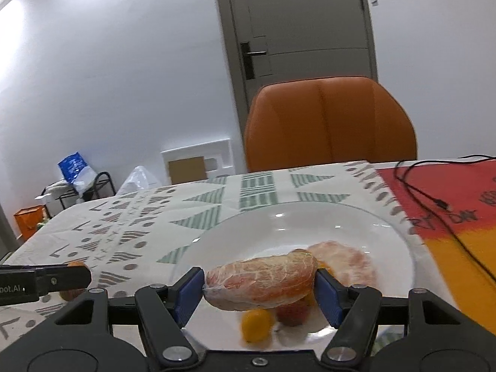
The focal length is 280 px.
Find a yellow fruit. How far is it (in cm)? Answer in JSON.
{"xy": [256, 323], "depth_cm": 19.2}
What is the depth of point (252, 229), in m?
0.302
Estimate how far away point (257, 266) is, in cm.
12.9
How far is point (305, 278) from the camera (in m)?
0.128
